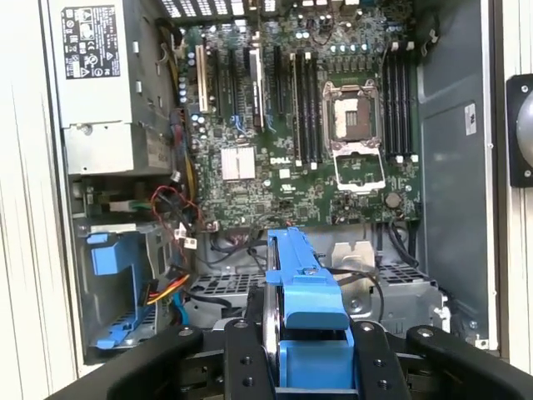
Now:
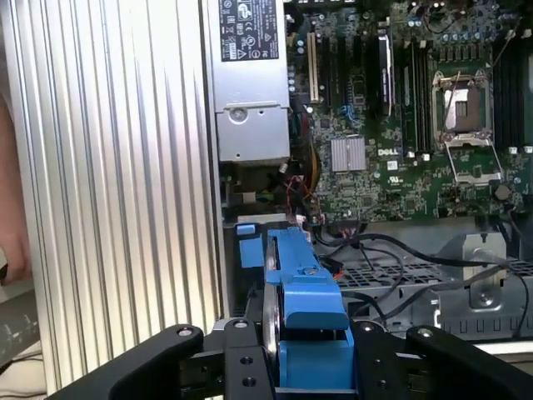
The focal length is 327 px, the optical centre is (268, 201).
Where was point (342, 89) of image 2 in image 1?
[234, 99]
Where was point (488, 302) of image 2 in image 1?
[357, 309]
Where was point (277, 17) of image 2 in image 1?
[118, 37]
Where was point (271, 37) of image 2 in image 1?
[113, 56]
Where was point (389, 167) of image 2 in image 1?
[281, 176]
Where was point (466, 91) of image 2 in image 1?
[356, 101]
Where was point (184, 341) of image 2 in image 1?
on the gripper
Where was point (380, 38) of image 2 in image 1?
[251, 52]
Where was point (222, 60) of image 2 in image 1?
[67, 78]
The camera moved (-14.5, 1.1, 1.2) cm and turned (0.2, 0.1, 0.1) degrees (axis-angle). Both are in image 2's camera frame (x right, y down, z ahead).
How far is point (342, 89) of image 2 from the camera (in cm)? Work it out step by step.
In image 1: (234, 99)
Lens distortion: small
Corrected for the turn = (234, 99) rotated by (-0.2, -0.1, -0.1) degrees = (233, 100)
Parallax in x = 233 - 342 = -109 px
Pixels from centre = 233 - 268 = -35 px
Depth = (focal length · move right - pixels from centre · move ahead) / parallax = (327 · (-14.5) - (-35) · 1.2) / (-109) = (-4741.5 - (-42)) / (-109) = -4699.5 / (-109) = 43.1 cm
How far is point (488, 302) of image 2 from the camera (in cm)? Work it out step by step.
In image 1: (357, 309)
Lens distortion: small
Corrected for the turn = (357, 309) rotated by (-0.2, -0.1, -0.1) degrees = (357, 310)
Parallax in x = 357 - 488 = -131 px
Pixels from centre = 357 - 268 = 89 px
Depth = (focal length · move right - pixels from centre · move ahead) / parallax = (327 · (-14.5) - 89 · 1.2) / (-131) = (-4741.5 - 106.8) / (-131) = -4848.3 / (-131) = 37.0 cm
